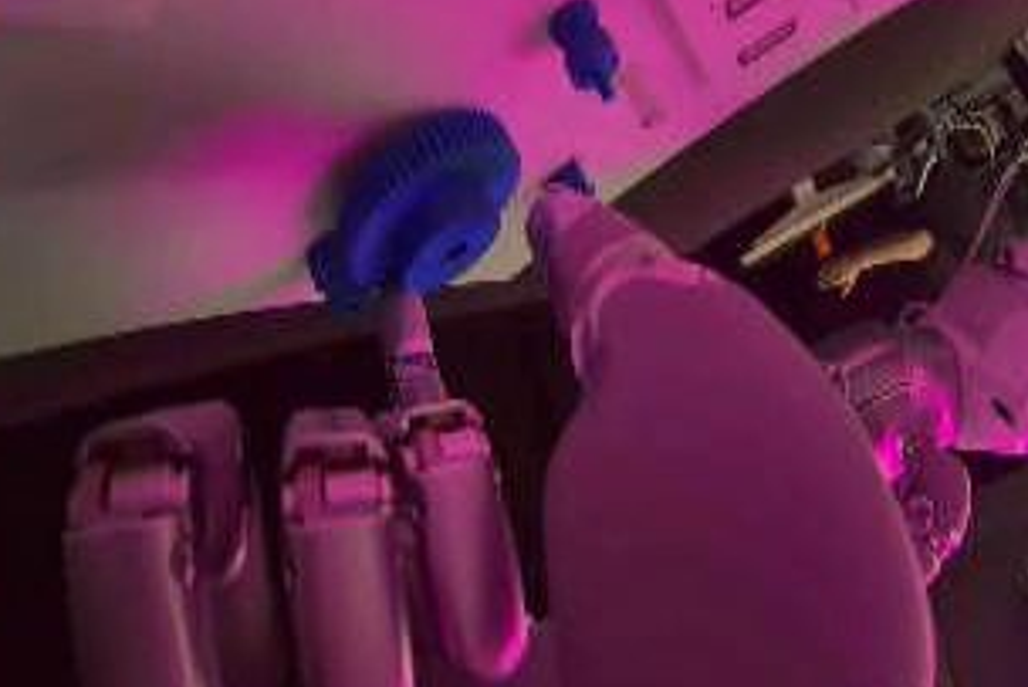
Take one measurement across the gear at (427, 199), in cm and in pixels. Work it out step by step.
True span ≈ 7.6 cm
Endpoints: (311, 273), (514, 145)
Apparent span = √((514 − 311)² + (273 − 145)²) = 240 px
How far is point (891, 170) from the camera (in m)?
1.097
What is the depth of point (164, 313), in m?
0.122
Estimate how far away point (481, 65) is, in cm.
10.7
